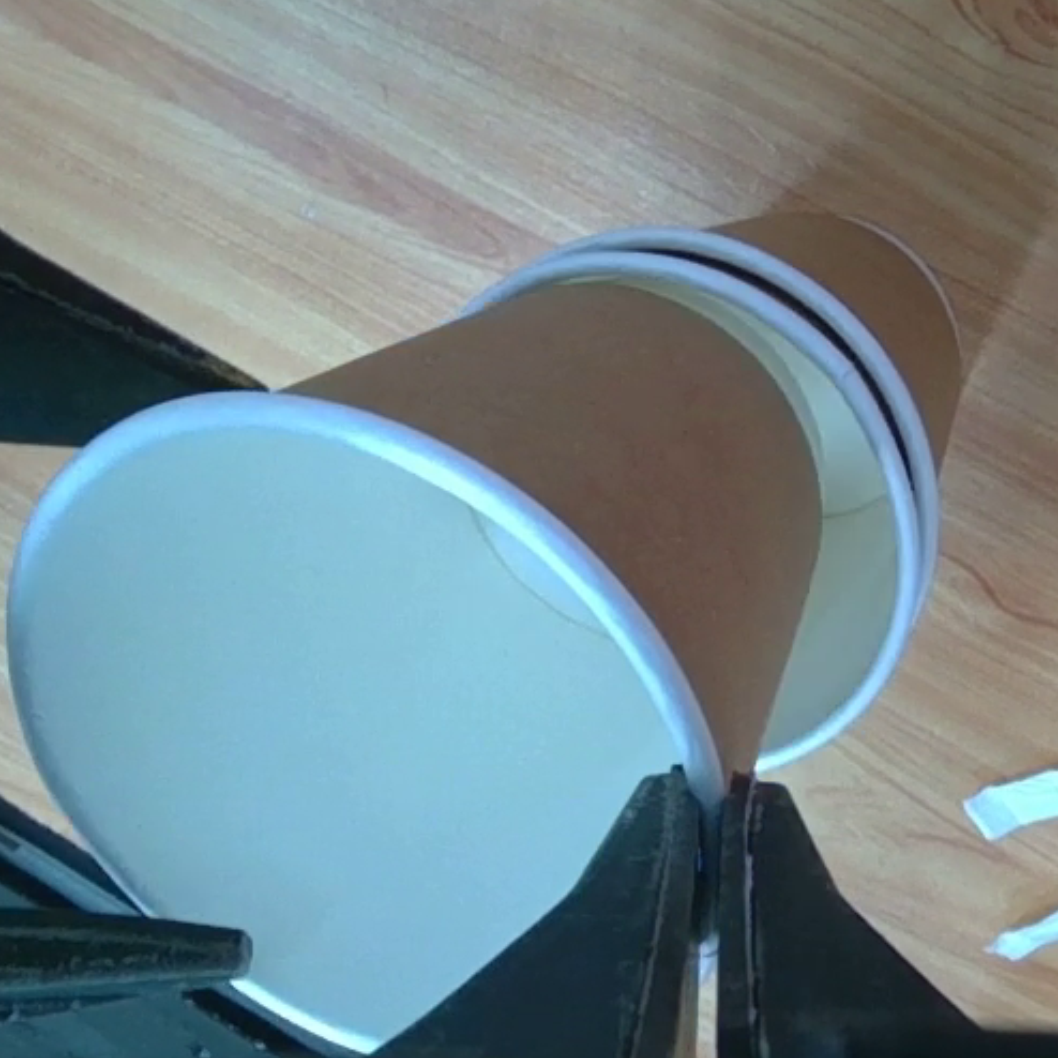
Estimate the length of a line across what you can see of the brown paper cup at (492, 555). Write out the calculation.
Actual size ~ 10.8 cm
Edge pixels: (94, 848), (762, 358)
Size in the image = sqrt((762 - 94)**2 + (848 - 358)**2) = 828 px
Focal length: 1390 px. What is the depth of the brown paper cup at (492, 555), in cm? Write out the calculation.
Depth = focal length * actual size / size in the image = 1390 * 10.8 / 828 = 18.1 cm
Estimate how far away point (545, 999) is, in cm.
8.6
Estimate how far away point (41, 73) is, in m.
0.34
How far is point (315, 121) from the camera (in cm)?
32.2
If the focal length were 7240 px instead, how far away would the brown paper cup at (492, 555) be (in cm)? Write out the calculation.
Depth = focal length * actual size / size in the image = 7240 * 10.8 / 828 = 94.4 cm
